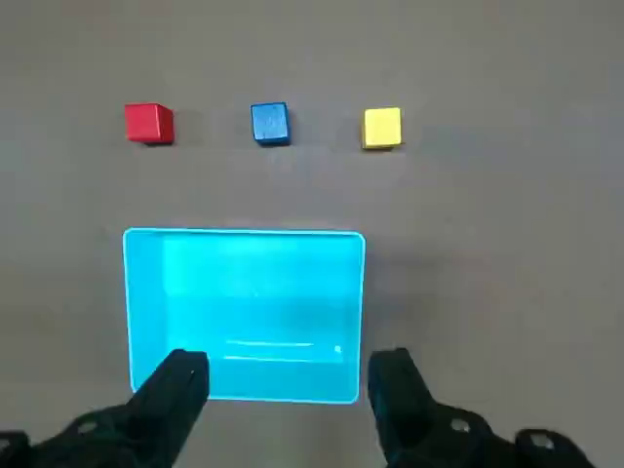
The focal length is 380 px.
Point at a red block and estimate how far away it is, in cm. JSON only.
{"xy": [148, 119], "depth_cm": 52.7}
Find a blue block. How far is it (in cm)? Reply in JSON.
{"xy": [269, 116], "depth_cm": 52.2}
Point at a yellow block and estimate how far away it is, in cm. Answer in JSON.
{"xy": [382, 122], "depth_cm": 51.7}
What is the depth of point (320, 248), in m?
0.592
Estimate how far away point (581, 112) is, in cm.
55.4
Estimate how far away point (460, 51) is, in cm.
54.7
